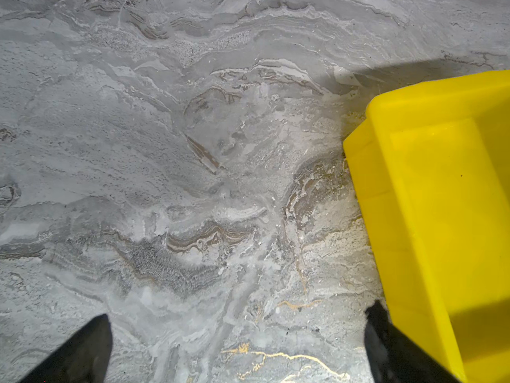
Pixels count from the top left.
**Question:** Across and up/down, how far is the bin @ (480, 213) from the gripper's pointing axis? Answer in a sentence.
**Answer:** You'd move 25.2 cm right and 6.0 cm down.

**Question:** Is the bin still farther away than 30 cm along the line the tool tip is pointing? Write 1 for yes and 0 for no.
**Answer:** 0

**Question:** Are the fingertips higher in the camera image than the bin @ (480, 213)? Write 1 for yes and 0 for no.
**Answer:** 0.

